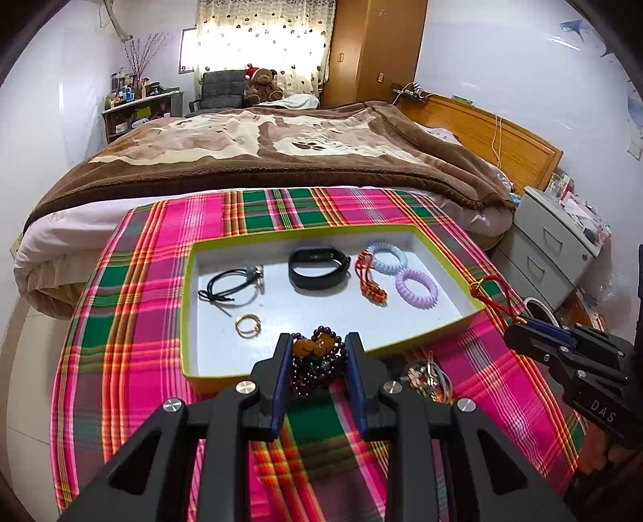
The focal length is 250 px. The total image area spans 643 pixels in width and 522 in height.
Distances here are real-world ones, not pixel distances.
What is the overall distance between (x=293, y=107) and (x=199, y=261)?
2245 millimetres

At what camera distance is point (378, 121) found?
1.344 m

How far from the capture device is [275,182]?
1.655 ft

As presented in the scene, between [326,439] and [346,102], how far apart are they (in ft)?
7.355

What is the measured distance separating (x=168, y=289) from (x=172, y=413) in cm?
19.7

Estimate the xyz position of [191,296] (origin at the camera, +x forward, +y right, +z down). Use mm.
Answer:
(202, -114, 18)

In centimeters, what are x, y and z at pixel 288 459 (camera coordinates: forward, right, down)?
(13.5, -2.0, 12.5)

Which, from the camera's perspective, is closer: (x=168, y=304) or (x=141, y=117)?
(x=168, y=304)

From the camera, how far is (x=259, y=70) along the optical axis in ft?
5.640

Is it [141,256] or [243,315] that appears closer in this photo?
[243,315]

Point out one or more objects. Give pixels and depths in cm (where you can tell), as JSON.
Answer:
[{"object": "blue coil tie", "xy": [388, 257]}, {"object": "gold ring", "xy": [247, 325]}, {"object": "black cord bracelet", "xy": [231, 283]}, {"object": "bed", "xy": [261, 148], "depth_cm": 73.1}, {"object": "dark bead bracelet", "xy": [317, 363]}, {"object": "black band", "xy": [317, 266]}]

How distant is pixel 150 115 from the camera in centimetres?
154.5

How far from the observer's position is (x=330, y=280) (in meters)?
0.243

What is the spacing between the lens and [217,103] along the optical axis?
5.708ft

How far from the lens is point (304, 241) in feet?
0.903

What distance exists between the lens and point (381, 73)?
1.468 meters

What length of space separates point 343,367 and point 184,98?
2.769 m

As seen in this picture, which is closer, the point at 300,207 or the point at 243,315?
the point at 243,315
